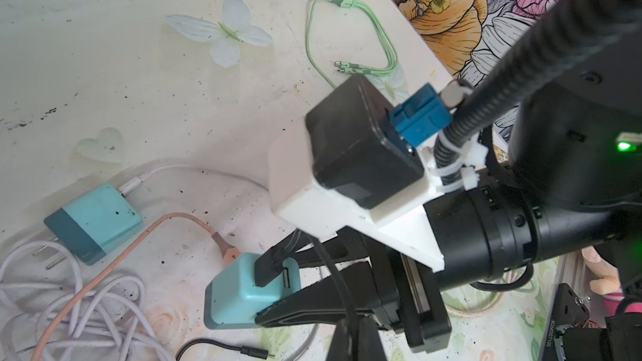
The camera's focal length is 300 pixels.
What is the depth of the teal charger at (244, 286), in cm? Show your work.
Actual size ~ 3.0 cm
Opposite edges: (227, 266), (264, 309)
Size in the image = sqrt((264 - 227)**2 + (309 - 266)**2) = 57 px
Distance = focal length * actual size / size in the image = 300 * 3.0 / 57 = 15.8 cm
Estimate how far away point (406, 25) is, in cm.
57.3
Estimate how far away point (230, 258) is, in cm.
27.3
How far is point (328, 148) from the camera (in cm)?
9.0
